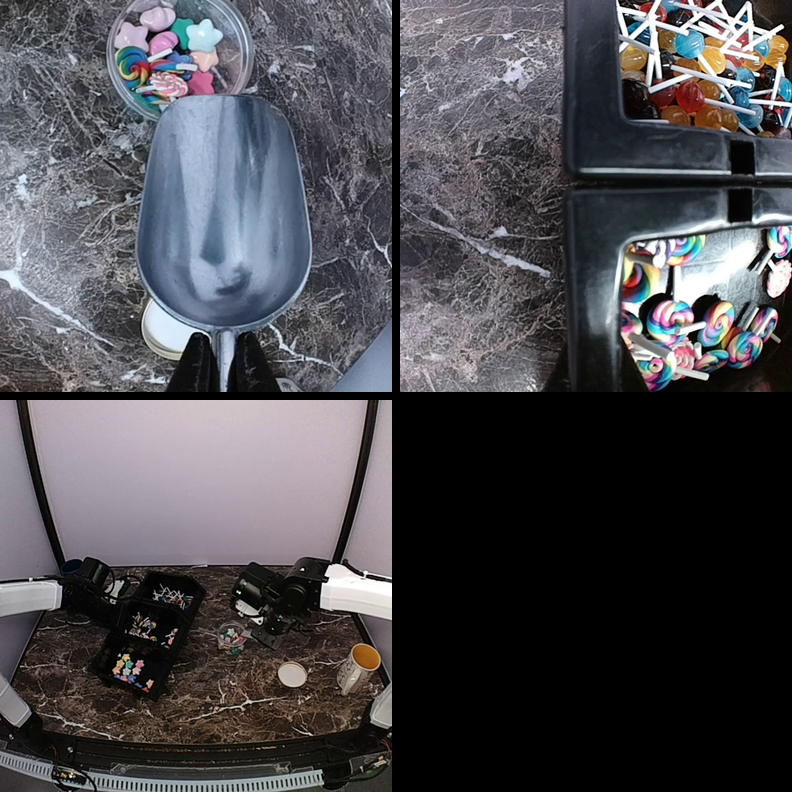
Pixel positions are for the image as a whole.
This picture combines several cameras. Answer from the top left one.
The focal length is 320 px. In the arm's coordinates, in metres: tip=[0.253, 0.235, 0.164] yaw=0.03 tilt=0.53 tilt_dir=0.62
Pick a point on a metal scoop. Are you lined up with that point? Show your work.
Metal scoop: pixel (222, 211)
Where the gripper would land: (132, 223)
Error right in the image ≈ 0.009 m
Error up in the image ≈ 0.039 m
Image right, in the arm's axes = (cos(yaw), sin(yaw)) = (cos(0.03), sin(0.03)) = (1.000, 0.030)
Image up, in the arm's axes = (-sin(yaw), cos(yaw)) = (-0.030, 1.000)
Move = error right × image right + error up × image up = 0.009 × (1.000, 0.030) + 0.039 × (-0.030, 1.000) = (0.008, 0.039) m
Goal = tip + move = (0.253, 0.235) + (0.008, 0.039) = (0.261, 0.274) m
Length of the move = √(0.008² + 0.039²) = 0.040 m
Lined up (within 0.02 m)? 0.040 ≥ 0.02, so no
